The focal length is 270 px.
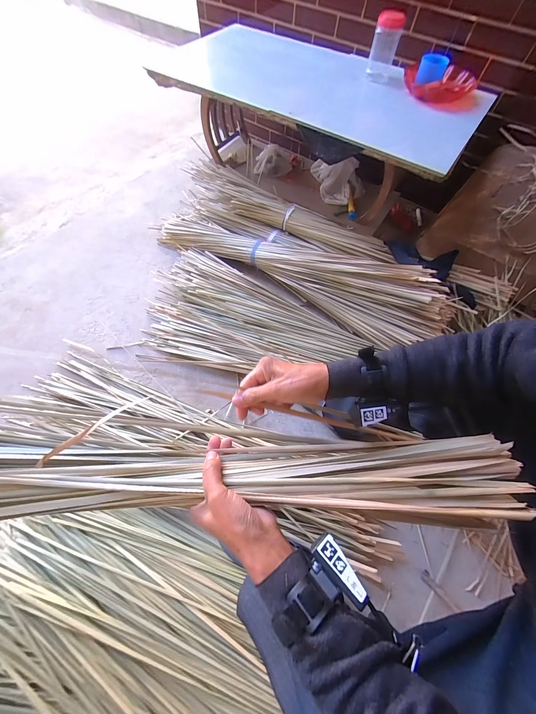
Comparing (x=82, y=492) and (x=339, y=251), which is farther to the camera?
(x=339, y=251)

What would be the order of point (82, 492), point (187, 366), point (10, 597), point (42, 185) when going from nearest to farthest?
point (82, 492), point (10, 597), point (187, 366), point (42, 185)

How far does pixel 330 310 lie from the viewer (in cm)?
101.7

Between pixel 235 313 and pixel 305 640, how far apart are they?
885mm

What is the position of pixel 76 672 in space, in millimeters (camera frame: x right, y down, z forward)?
(-397, 654, 560)

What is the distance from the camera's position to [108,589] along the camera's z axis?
639 millimetres

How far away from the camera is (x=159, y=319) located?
106.2cm

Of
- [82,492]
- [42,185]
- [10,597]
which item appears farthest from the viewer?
[42,185]

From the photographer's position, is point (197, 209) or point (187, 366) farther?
point (197, 209)

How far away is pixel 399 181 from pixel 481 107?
35.4 centimetres

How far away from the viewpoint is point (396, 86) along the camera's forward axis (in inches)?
39.26

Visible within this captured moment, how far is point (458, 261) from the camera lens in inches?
40.36

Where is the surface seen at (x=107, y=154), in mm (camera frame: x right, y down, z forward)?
(-952, -1202, 1602)

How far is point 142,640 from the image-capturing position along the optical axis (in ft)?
1.93

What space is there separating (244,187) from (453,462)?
125.4 centimetres

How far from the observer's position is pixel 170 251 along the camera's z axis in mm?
1226

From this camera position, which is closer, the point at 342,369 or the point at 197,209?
the point at 342,369

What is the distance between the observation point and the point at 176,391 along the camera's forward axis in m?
0.94

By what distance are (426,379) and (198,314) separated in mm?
838

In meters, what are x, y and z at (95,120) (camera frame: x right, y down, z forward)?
(-1.049, -1.441, 1.647)

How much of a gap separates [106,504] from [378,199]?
4.215ft

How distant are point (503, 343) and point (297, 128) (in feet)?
3.22

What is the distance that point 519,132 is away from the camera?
93.2 cm
